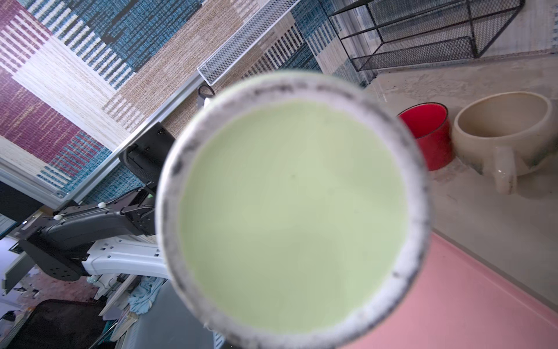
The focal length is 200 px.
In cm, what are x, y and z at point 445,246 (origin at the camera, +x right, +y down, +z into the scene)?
(24.0, 9.9, 27.6)

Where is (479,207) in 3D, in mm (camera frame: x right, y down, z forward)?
(297, 48, 285)

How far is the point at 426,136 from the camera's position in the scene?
0.317 m

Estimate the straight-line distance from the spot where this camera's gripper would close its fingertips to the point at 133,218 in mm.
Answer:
306

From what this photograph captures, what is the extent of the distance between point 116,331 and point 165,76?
86.1cm

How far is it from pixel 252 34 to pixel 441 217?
612 millimetres

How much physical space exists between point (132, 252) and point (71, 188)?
0.398m

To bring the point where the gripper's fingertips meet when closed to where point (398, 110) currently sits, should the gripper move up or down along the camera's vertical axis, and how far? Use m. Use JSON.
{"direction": "up", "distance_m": 0.205}

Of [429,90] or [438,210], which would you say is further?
[429,90]

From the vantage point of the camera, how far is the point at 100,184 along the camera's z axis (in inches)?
23.76

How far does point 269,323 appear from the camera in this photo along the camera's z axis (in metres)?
0.066

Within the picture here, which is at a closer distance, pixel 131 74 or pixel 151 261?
pixel 151 261

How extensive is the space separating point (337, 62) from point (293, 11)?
21.9 centimetres

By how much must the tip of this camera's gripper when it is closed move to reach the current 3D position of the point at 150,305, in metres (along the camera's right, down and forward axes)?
(-0.443, 0.395, 0.603)

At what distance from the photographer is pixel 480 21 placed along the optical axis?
0.408 metres

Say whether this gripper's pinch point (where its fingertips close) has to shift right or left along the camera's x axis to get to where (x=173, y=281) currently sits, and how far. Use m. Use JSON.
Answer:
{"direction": "left", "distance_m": 0.035}

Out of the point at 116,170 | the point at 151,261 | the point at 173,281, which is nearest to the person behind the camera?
the point at 173,281

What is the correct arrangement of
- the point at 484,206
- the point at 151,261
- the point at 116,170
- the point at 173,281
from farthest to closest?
the point at 116,170 > the point at 151,261 > the point at 484,206 > the point at 173,281

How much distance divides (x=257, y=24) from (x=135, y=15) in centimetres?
31.6

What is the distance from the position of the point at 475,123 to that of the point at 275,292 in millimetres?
398

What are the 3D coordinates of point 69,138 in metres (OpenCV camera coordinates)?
(-0.572, -0.086, 0.542)

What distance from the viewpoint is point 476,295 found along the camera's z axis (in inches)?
9.12

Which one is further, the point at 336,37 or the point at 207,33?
the point at 336,37

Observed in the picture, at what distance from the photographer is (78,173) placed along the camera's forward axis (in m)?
0.574

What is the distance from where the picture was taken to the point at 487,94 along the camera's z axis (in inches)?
15.26

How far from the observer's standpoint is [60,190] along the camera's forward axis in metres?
0.574

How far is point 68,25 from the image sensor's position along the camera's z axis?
0.473m
